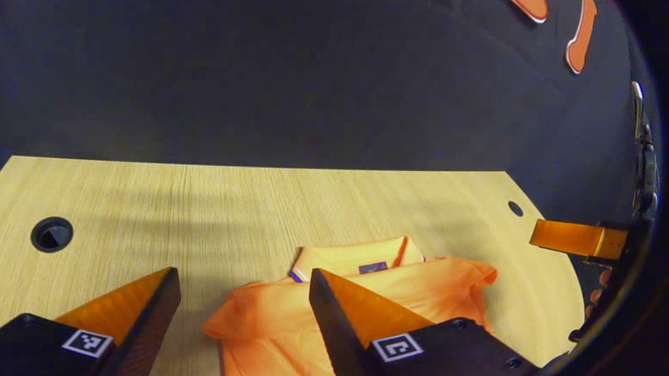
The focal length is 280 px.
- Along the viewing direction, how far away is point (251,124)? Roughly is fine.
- 31 centimeters, roughly.
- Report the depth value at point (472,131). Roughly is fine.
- It's 46 centimeters away.
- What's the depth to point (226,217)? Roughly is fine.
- Maybe 30 centimeters.
